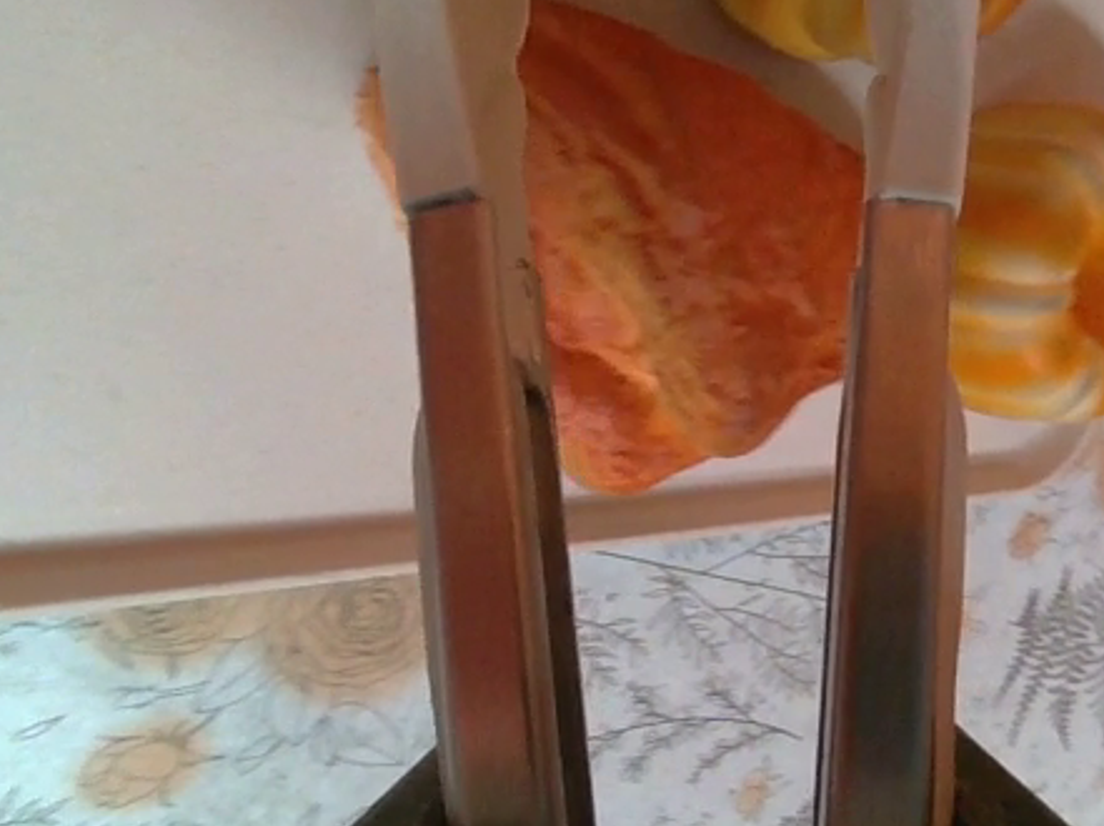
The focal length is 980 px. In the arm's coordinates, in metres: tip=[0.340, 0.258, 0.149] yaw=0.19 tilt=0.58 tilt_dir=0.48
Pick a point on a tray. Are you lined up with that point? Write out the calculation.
Tray: pixel (128, 211)
Where the gripper would land: (699, 770)
Gap right in the picture ~ -0.034 m
Gap up in the picture ~ 0.048 m
Picture right, in the arm's axes = (cos(yaw), sin(yaw)) = (cos(0.19), sin(0.19)) = (0.982, 0.189)
Picture up, in the arm's axes = (-sin(yaw), cos(yaw)) = (-0.189, 0.982)
Move = gap right * picture right + gap up * picture up = -0.034 * (0.982, 0.189) + 0.048 * (-0.189, 0.982) = (-0.042, 0.041) m
Target = tip + move = (0.340, 0.258) + (-0.042, 0.041) = (0.298, 0.299) m
Length of the move = sqrt((-0.042)**2 + 0.041**2) = 0.059 m
Lined up (within 0.02 m)? 0.059 >= 0.02, so no
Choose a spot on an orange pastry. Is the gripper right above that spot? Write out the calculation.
Orange pastry: pixel (677, 259)
Where the gripper would land: (699, 770)
Gap right in the picture ~ 0.057 m (measured in the arm's xy plane; from this camera angle, the point appears left of the landing spot)
Gap up in the picture ~ 0.035 m
Picture right, in the arm's axes = (cos(yaw), sin(yaw)) = (cos(0.19), sin(0.19)) = (0.982, 0.189)
Picture up, in the arm's axes = (-sin(yaw), cos(yaw)) = (-0.189, 0.982)
Move = gap right * picture right + gap up * picture up = 0.057 * (0.982, 0.189) + 0.035 * (-0.189, 0.982) = (0.049, 0.045) m
Target = tip + move = (0.340, 0.258) + (0.049, 0.045) = (0.389, 0.303) m
Length of the move = sqrt(0.049**2 + 0.045**2) = 0.067 m
Lined up (within 0.02 m)? 0.067 >= 0.02, so no
